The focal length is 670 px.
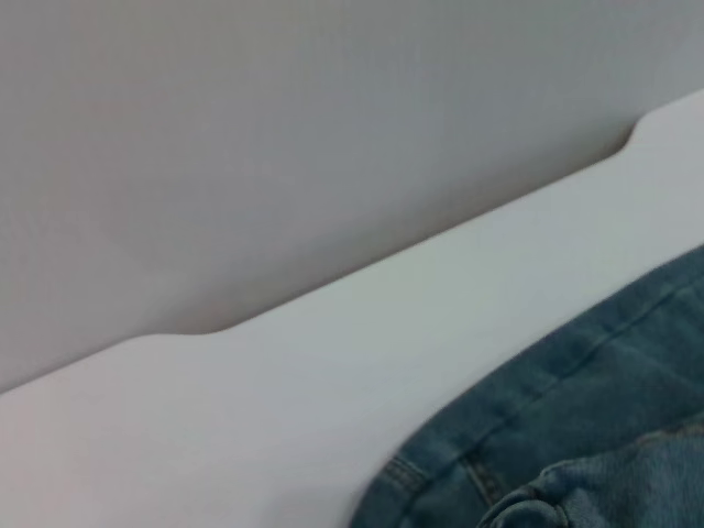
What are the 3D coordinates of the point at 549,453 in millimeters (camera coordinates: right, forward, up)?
(98, 324, -90)

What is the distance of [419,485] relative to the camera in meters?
0.317

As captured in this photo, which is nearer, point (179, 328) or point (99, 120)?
point (99, 120)

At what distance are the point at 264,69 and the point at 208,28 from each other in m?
0.037

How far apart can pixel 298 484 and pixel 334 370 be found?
0.228 ft

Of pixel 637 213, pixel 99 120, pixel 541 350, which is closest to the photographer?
pixel 99 120

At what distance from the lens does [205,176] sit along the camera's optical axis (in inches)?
14.06

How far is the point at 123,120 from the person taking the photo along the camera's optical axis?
313 millimetres

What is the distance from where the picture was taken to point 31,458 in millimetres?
362

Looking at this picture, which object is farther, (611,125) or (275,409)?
(611,125)

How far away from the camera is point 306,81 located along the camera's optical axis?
347mm

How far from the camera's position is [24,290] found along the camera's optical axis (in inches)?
13.90

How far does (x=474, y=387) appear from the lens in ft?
1.157

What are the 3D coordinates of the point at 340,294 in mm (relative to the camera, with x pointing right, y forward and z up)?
(-3, 422, -17)

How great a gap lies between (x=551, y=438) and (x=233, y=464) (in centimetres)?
16.0

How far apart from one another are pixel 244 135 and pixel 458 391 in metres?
0.179

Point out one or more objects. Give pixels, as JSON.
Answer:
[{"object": "puckered waist", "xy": [572, 484]}]

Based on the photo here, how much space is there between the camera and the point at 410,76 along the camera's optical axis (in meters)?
0.379
